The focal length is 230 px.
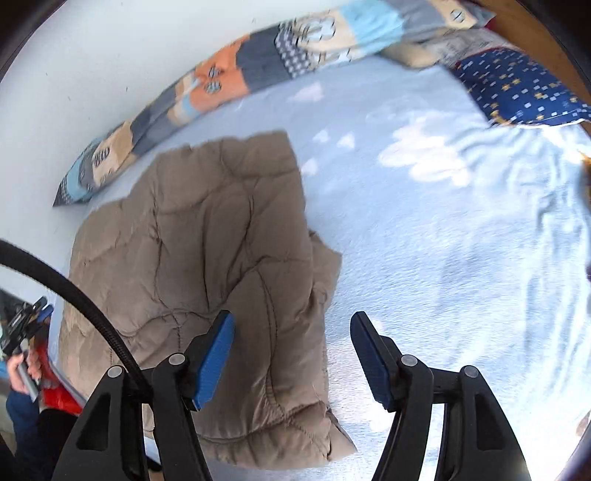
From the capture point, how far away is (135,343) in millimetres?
182

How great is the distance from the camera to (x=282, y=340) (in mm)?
129

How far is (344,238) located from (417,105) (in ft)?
1.097

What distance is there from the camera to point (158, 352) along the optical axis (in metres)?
0.177

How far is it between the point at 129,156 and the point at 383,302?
83.5 cm

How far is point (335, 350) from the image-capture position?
20.8 centimetres

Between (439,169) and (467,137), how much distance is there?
0.116 metres

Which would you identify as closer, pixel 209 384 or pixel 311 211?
pixel 209 384

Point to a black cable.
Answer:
(74, 289)

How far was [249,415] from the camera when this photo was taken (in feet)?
0.359

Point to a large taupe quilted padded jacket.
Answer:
(207,236)

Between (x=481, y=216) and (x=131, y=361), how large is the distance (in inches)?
13.14

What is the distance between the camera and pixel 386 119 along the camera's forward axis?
12.96 inches

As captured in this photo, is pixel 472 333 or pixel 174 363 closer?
pixel 174 363

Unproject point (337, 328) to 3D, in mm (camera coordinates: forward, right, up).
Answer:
(218, 46, -74)

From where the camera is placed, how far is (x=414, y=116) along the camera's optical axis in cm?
31.1

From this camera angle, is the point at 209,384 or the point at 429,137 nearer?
the point at 209,384

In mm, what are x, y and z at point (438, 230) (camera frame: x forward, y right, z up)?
(221, 170, 28)

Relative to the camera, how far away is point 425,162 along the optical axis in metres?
0.263
